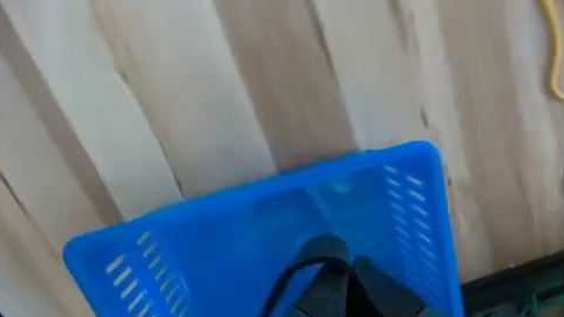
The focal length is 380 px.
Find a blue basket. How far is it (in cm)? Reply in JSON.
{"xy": [175, 271], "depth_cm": 21.2}
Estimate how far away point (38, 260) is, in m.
0.207
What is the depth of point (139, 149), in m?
0.190
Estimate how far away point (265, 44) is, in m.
0.177
